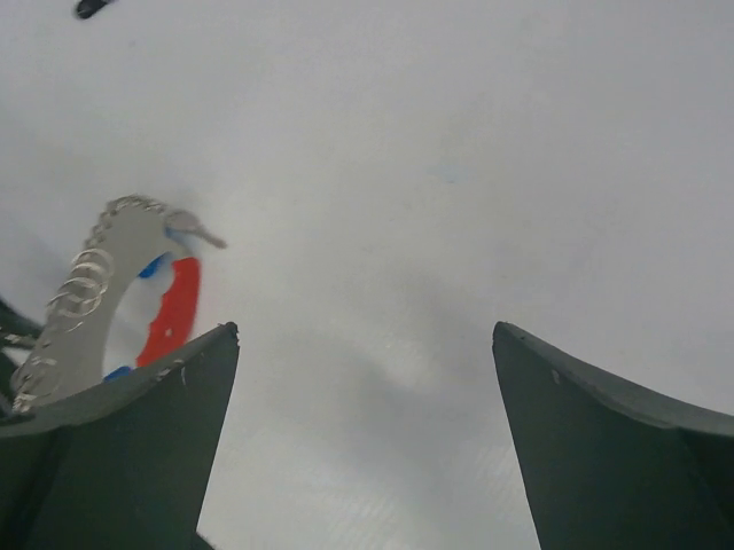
> Could you tell me how far apart point (x=232, y=193) and point (x=653, y=324) really are?
0.31 m
> What's the depth of point (x=314, y=158) in this frame?
0.35 m
> Can you tell how far point (x=434, y=177) is from the camera?
0.33 m
> In this image, which is closer: point (x=526, y=127) or point (x=600, y=480)?
Point (x=600, y=480)
> Point (x=619, y=468) and point (x=314, y=158): distance?
0.31 m
> Please determine whether point (x=653, y=324) is closer to the camera than point (x=232, y=193). Return a boolean.
True
> What's the depth of point (x=619, y=468) in this frame?
0.08 m
> What's the as-the-crow-flies distance from point (x=526, y=127) to point (x=434, y=177)?
0.08 m
